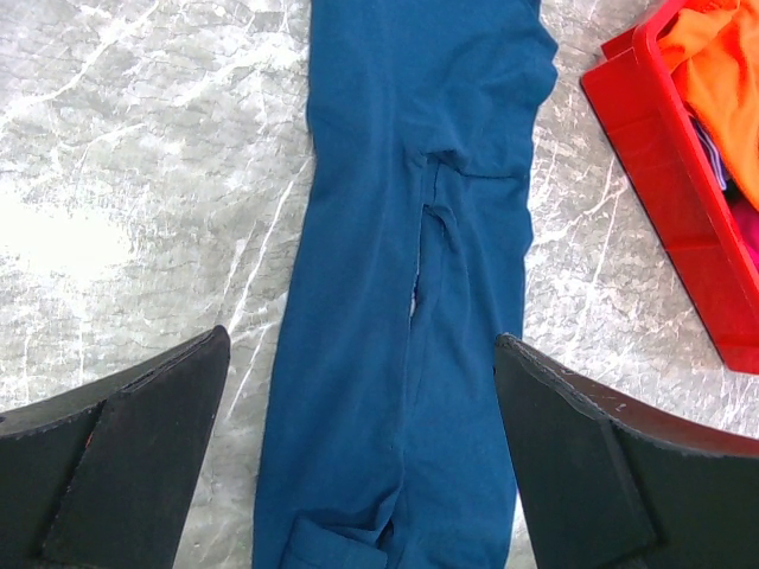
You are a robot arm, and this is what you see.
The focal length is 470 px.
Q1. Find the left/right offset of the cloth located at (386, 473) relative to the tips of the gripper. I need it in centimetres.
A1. 1.1 centimetres to the right

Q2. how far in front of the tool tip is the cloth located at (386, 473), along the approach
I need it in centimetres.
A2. 1.8 centimetres

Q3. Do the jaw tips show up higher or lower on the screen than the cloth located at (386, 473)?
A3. higher

